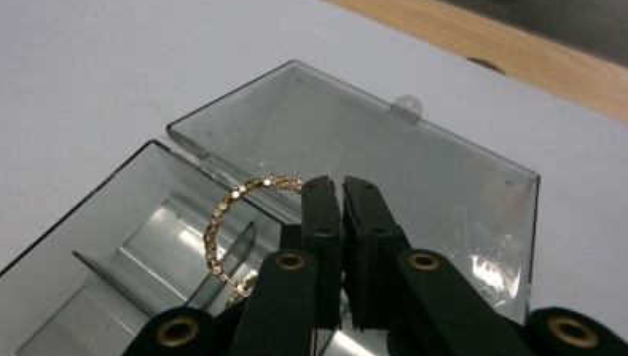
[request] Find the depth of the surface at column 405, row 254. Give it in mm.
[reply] approx. 71 mm
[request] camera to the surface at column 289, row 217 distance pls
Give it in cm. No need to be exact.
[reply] approx. 15 cm
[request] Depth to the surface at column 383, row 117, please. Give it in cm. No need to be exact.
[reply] approx. 24 cm
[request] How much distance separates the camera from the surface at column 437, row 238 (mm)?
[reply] approx. 187 mm
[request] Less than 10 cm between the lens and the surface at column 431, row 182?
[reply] no
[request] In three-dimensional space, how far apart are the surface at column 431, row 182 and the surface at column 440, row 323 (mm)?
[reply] approx. 164 mm
